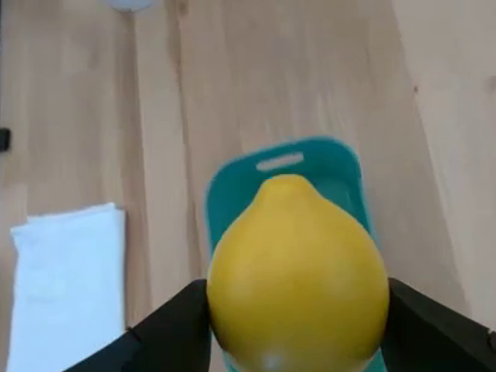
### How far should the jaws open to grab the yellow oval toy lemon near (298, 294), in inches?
about 1.7 in

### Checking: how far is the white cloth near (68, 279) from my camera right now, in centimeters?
about 36.5 cm

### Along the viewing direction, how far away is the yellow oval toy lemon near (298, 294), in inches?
about 3.2 in

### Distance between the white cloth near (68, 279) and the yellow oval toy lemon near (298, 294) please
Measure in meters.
about 0.336 m

